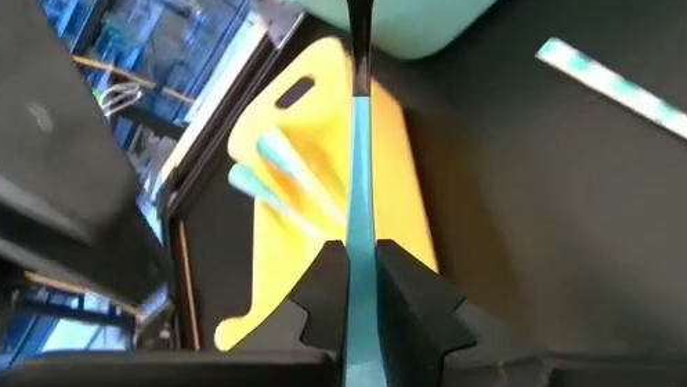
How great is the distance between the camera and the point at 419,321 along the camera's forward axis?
0.07 m

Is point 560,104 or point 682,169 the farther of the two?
point 560,104

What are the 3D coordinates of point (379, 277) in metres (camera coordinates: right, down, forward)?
(0.007, 0.017, 0.092)

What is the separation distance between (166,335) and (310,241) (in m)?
0.24

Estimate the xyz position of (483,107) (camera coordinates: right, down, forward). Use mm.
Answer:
(87, -54, 285)

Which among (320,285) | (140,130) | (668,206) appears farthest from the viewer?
(140,130)

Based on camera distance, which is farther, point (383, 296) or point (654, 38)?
point (654, 38)

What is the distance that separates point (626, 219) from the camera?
203 millimetres

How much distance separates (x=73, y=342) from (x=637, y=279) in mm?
3998

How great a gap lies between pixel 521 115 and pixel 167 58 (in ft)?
10.01

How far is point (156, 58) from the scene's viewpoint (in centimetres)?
286.5

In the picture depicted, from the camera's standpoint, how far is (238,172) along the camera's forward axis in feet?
1.26

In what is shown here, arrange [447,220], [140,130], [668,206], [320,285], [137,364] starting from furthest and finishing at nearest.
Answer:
[140,130], [447,220], [668,206], [320,285], [137,364]

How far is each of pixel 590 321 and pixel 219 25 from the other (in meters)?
3.13

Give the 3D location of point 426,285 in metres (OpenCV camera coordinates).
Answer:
(0.015, 0.016, 0.082)

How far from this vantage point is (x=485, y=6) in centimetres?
30.2

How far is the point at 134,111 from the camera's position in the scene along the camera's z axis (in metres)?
1.86

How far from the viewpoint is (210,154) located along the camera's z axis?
0.56m

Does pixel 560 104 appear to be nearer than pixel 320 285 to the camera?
No

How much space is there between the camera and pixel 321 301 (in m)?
0.07

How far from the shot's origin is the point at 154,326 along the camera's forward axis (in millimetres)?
481

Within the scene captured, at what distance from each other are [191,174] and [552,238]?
0.47 metres

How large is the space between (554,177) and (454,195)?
62 mm
